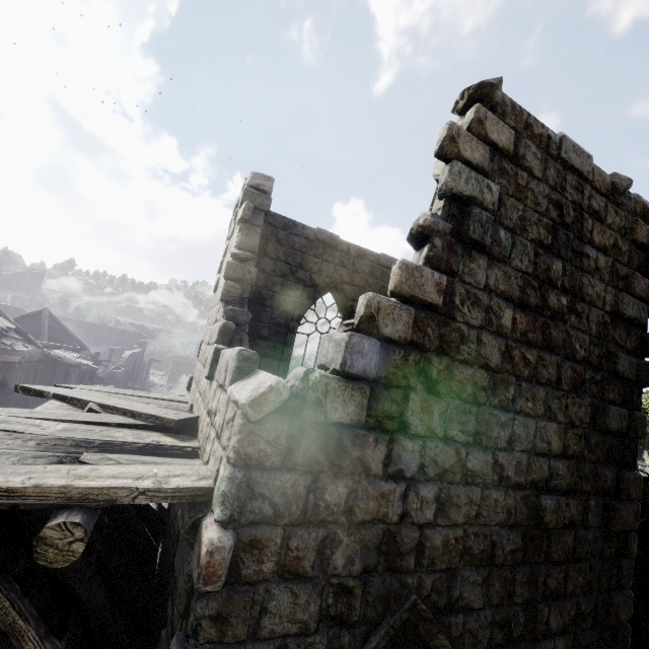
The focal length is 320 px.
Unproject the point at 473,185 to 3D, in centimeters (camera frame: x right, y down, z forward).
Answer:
(160, -150, 350)

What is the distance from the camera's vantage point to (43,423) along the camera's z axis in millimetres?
3727

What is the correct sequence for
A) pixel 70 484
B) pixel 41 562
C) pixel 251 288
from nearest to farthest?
1. pixel 41 562
2. pixel 70 484
3. pixel 251 288

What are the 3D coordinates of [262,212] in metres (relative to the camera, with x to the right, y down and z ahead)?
(-1.29, -2.32, 6.73)

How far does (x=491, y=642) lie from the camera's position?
3473 millimetres

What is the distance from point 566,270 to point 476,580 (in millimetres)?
3855

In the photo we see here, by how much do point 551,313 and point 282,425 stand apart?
3.66 meters

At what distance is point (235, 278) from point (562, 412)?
546cm

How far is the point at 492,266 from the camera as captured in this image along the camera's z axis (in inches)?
145

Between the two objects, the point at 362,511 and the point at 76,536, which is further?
the point at 362,511

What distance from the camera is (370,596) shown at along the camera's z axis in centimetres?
288

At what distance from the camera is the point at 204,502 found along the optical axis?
2.77 meters

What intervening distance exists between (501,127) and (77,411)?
6600 millimetres

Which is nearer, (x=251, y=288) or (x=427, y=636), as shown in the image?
(x=427, y=636)

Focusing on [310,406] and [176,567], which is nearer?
[310,406]

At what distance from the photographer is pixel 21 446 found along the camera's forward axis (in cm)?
305

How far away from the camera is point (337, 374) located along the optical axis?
2.82 metres

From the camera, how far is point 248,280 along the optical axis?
6.21 m

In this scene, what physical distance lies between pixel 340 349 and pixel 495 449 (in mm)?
2240

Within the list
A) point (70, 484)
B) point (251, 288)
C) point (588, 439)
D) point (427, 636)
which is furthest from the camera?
point (251, 288)

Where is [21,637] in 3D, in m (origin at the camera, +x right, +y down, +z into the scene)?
(-2.08, 2.15, 2.23)

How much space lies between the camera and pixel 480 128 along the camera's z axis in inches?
141

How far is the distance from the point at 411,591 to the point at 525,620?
1.85 m
